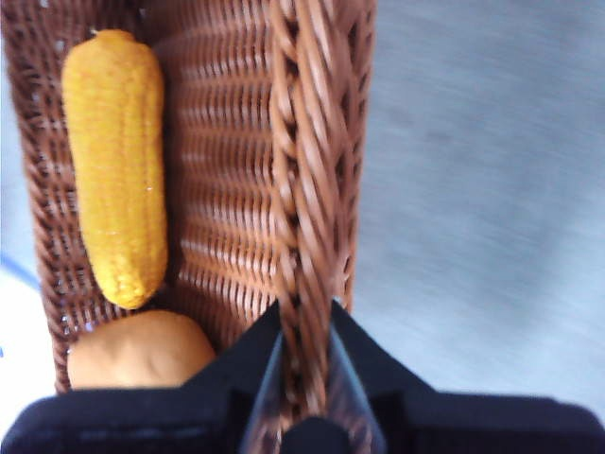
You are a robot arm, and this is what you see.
Q: For the log: distance between the corn cob seen at (115, 166) and the point at (537, 337)?
A: I'd say 24.2cm.
Q: Tell me how far into the scene the point at (387, 319) sits, measured from the camera.
A: Estimated at 27.8cm.
Q: the depth at the corn cob seen at (115, 166)?
A: It's about 19.3cm away.
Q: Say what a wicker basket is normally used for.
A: A wicker basket is normally used for holding or carrying things such as food.
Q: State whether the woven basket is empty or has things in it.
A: The woven basket has things in it.
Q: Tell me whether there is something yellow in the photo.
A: Yes, there is something yellow in the photo.
